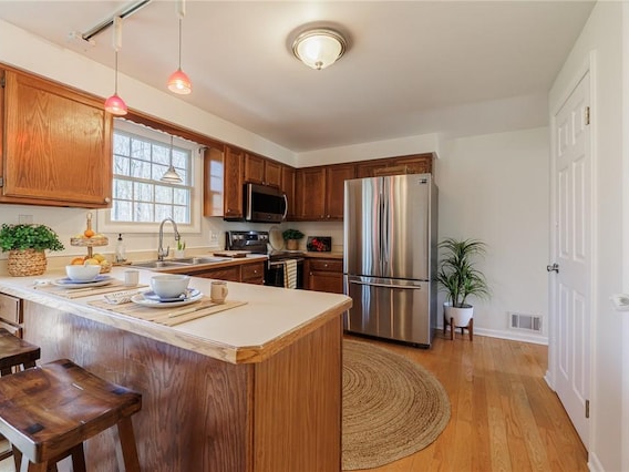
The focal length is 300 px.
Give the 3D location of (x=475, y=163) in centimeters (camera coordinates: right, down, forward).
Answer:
(194, -88, 376)

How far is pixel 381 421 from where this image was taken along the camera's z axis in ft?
6.40

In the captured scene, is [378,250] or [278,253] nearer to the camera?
[378,250]

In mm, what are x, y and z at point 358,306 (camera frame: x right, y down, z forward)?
(488, 805, 3479)

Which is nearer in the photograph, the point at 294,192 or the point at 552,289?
the point at 552,289

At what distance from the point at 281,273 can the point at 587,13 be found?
3.08 metres

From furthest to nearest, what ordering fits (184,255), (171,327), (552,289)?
(184,255), (552,289), (171,327)

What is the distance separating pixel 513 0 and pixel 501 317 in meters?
3.16

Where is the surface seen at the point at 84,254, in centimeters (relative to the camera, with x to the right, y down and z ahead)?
(-180, 14, 226)

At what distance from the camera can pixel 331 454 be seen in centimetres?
119

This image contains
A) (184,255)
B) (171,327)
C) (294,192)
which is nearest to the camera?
(171,327)

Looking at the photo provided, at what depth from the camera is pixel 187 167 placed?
3.28 meters

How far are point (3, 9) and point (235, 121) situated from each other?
74.2 inches

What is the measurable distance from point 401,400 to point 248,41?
2644 millimetres

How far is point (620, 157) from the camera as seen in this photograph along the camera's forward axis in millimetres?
1350

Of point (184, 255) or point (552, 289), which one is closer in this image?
point (552, 289)

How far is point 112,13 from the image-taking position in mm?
1626

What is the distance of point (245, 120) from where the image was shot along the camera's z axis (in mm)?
3237

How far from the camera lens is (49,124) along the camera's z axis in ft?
6.06

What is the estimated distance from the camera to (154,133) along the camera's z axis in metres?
2.89

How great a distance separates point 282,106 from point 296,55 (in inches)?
35.8

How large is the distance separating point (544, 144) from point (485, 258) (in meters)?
1.39

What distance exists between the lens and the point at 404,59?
2.12m
